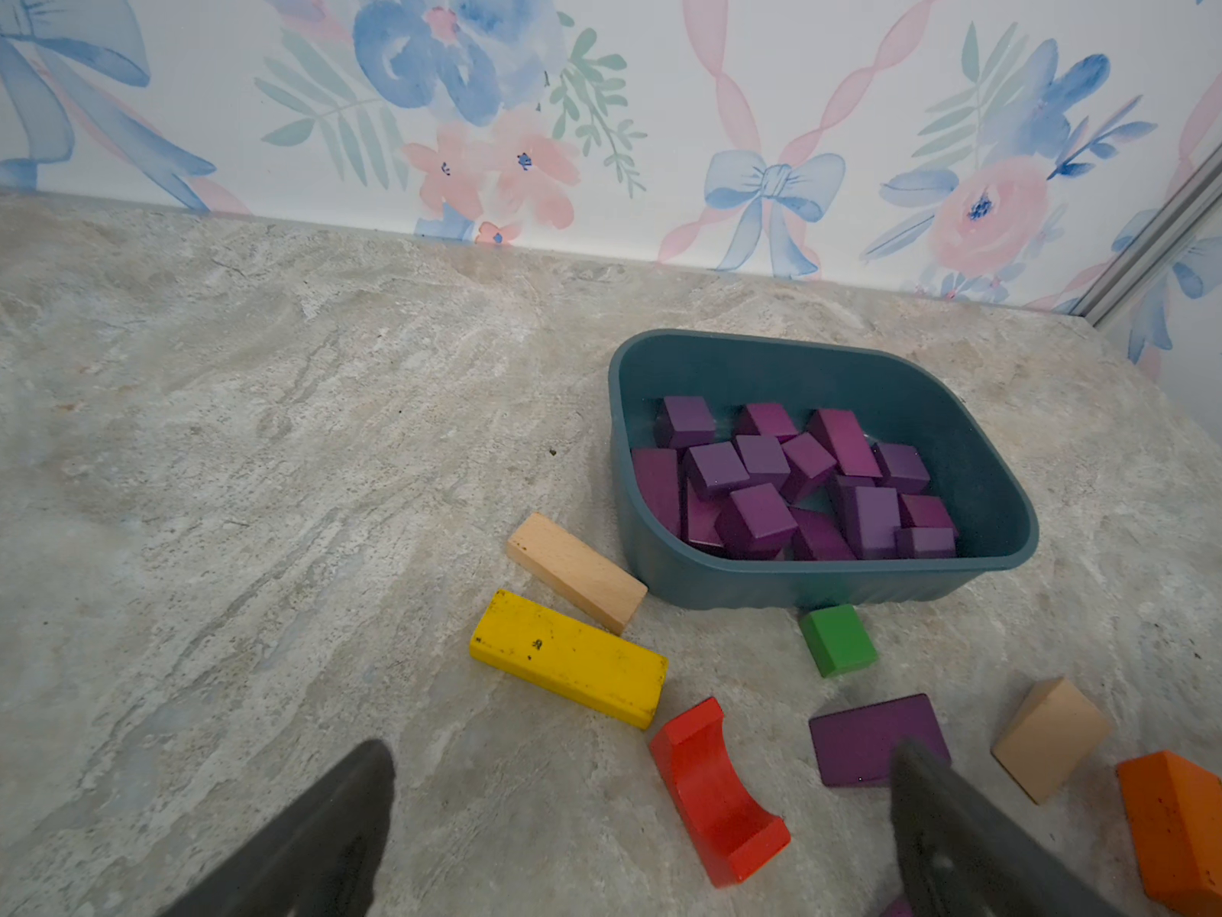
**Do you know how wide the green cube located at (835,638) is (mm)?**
32 mm, roughly.

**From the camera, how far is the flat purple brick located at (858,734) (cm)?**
It's 23.9 cm away.

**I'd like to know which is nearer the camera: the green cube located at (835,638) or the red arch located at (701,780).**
That's the red arch.

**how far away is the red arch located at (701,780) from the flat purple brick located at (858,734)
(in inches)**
Around 3.1 in.

